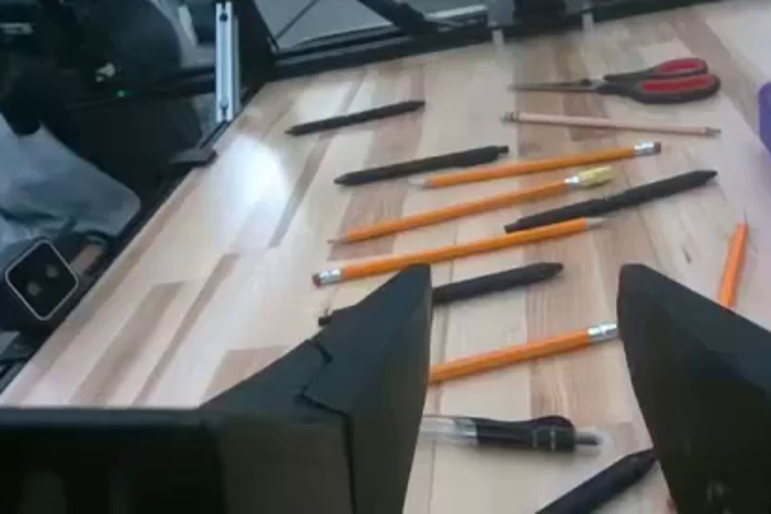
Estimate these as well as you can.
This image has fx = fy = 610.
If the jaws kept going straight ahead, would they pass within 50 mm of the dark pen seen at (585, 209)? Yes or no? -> no
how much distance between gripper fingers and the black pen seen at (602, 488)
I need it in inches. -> 6.4 in
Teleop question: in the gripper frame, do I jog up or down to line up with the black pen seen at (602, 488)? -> down
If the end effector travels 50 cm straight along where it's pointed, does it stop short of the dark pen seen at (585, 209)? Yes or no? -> no
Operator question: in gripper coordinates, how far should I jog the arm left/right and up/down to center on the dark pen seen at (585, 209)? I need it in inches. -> right: 2.5 in and down: 3.8 in
